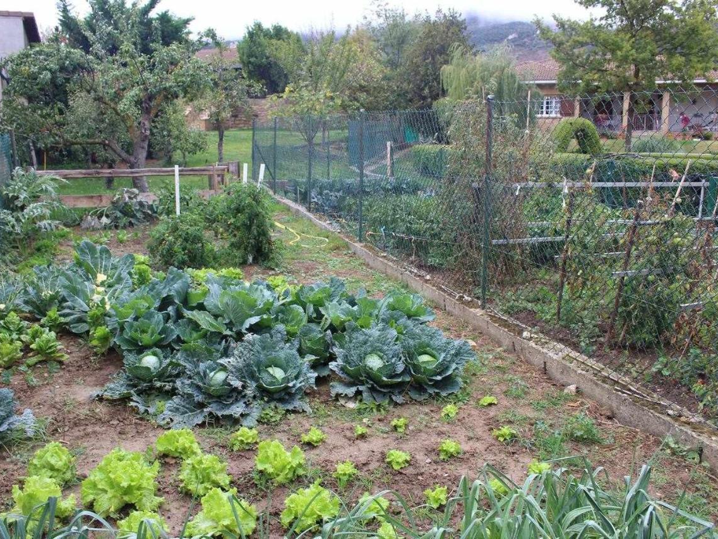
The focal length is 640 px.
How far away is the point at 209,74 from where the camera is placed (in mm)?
14602

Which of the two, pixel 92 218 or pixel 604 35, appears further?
pixel 604 35

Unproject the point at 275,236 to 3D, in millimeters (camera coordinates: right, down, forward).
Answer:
(-1353, -543, 10335)

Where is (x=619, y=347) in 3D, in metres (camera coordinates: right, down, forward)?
(1.93, 0.58, 4.79)

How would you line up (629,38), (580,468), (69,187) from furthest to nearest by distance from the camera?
(629,38) > (69,187) > (580,468)

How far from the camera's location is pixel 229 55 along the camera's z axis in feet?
157

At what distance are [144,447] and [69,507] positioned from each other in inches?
32.0

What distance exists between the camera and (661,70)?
24.5 meters

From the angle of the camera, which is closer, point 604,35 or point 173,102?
point 173,102

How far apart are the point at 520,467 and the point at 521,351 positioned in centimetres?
174

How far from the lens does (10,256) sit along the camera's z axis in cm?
771

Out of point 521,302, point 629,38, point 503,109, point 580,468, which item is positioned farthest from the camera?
point 629,38

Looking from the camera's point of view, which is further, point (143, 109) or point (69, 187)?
point (69, 187)

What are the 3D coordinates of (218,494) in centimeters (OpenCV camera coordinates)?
(-61, 97, 275)

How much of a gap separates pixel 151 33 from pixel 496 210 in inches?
673

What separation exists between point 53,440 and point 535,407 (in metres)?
2.99

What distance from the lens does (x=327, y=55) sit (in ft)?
79.1

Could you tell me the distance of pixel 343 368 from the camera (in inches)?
175

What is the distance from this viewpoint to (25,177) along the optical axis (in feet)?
29.7

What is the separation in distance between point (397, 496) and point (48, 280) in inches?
179

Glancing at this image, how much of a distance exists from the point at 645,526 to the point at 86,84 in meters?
15.0

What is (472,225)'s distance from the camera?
6.37m

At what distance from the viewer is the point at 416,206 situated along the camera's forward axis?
7497mm
